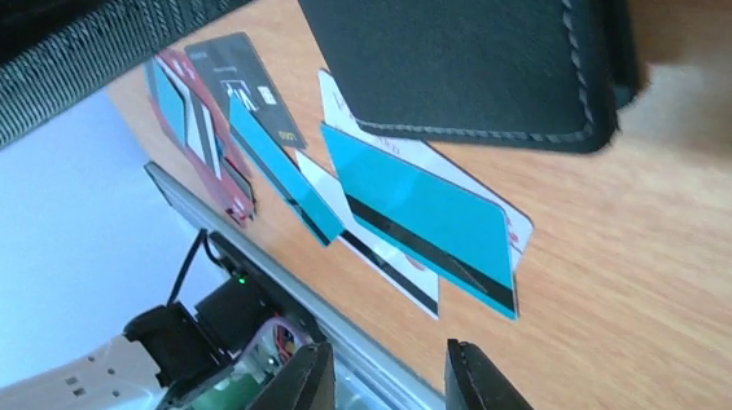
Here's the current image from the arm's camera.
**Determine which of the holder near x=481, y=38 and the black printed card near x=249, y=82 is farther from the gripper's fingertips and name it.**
the black printed card

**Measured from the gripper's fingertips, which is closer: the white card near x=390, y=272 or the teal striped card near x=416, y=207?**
the teal striped card

